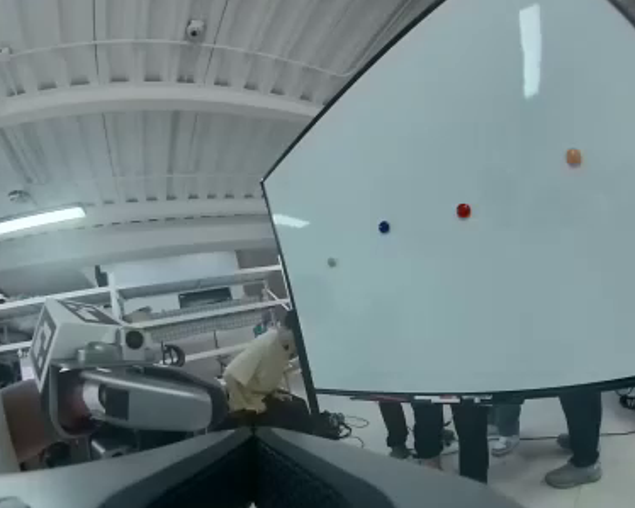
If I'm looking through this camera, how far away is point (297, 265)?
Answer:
The z-distance from the camera to point (297, 265) is 946 mm.
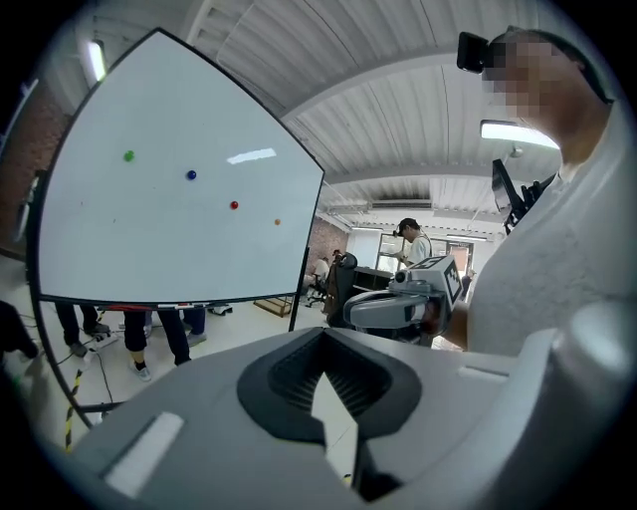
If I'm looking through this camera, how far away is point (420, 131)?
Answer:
The z-distance from the camera to point (420, 131) is 1480 mm.
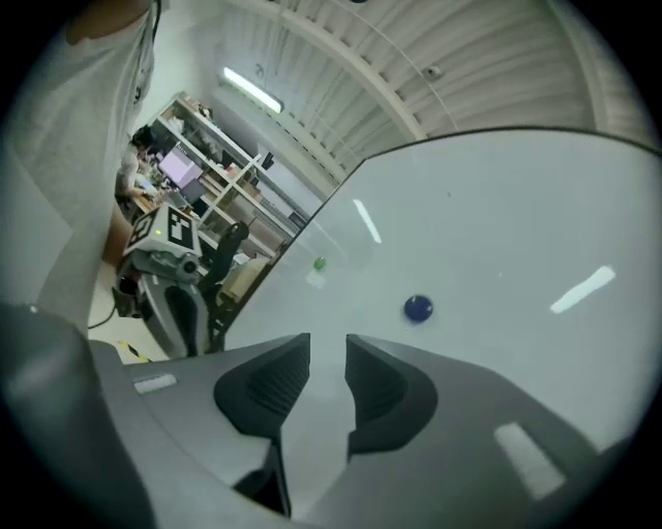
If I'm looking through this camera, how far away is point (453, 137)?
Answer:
The z-distance from the camera to point (453, 137) is 277 mm.
